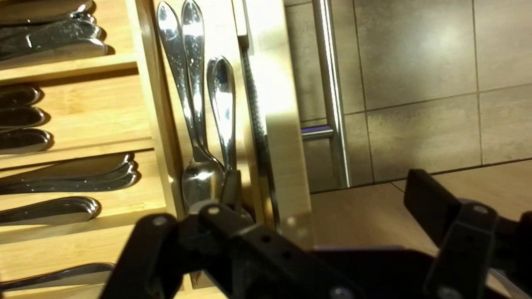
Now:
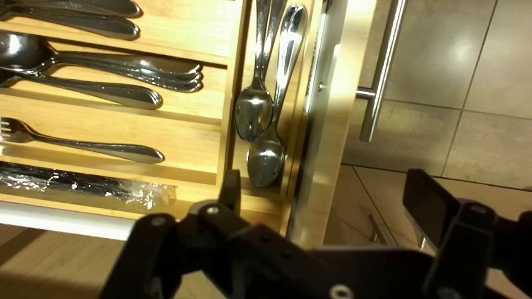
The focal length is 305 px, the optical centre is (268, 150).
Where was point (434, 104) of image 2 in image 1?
[447, 96]
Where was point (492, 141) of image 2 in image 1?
[519, 114]
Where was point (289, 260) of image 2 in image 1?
on the gripper
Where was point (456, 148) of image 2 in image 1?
[486, 132]
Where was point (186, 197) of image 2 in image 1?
hidden
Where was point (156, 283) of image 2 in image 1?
on the gripper
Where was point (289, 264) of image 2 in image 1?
on the gripper
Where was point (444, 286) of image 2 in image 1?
on the gripper
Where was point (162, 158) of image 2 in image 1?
hidden
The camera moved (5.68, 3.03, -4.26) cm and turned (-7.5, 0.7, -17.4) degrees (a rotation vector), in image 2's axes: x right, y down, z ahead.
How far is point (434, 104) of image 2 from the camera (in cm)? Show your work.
In image 1: (447, 96)
Lens distortion: small
With the camera's turn undone = (447, 96) rotated by (7.5, -0.7, 17.4) degrees = (460, 112)
Disparity in x = 460 - 434 = 26 px
Pixels from centre = 460 - 268 = 192 px
Depth = (focal length × move right - pixels from centre × move ahead) / disparity = (305 × 5.68 - 192 × (-4.26)) / 26 = (1732.4 - (-817.92)) / 26 = 2550.32 / 26 = 98.1 cm
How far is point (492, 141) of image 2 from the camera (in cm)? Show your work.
In image 1: (519, 114)
Lens distortion: small
With the camera's turn undone = (519, 114) rotated by (7.5, -0.7, 17.4) degrees = (520, 151)
Disparity in x = 520 - 492 = 28 px
Pixels from centre = 520 - 268 = 252 px
Depth = (focal length × move right - pixels from centre × move ahead) / disparity = (305 × 5.68 - 252 × (-4.26)) / 28 = (1732.4 - (-1073.52)) / 28 = 2805.92 / 28 = 100.2 cm
